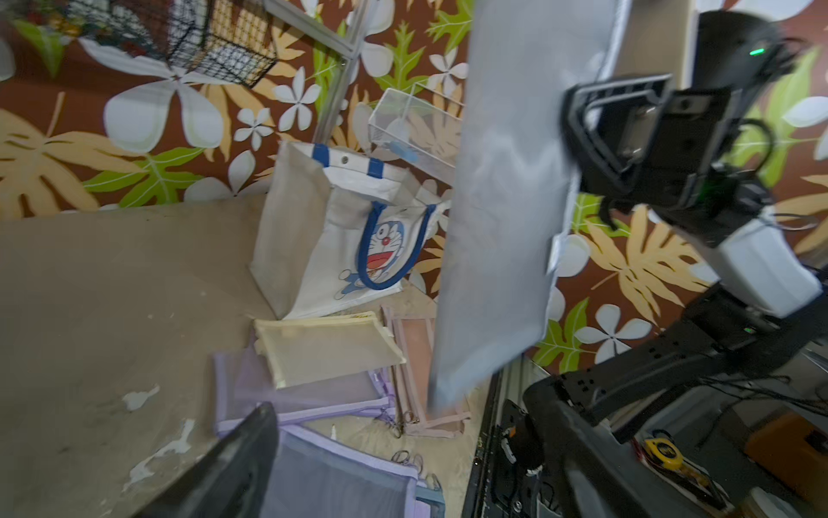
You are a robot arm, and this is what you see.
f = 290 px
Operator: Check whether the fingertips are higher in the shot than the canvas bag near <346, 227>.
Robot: no
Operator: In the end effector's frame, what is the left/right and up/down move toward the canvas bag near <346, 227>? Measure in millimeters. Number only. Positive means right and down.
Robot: [-98, 74]
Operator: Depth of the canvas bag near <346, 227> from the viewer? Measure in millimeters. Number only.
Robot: 436
